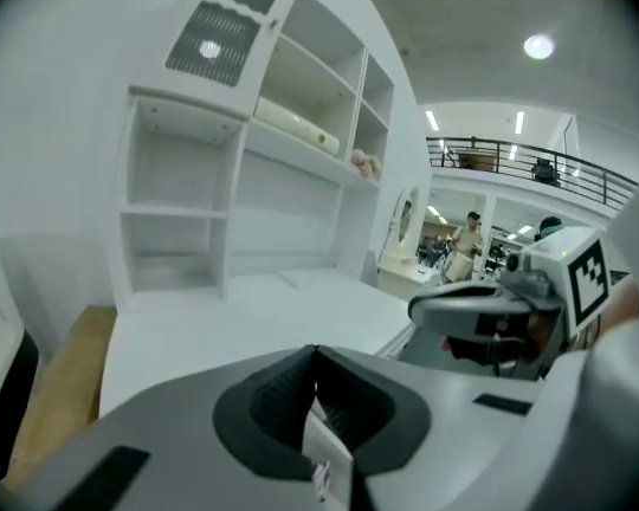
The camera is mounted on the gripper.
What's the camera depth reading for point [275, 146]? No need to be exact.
53 cm

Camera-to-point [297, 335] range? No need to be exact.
42 cm

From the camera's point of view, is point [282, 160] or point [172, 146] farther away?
Point [282, 160]

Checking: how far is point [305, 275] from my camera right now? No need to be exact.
88 cm

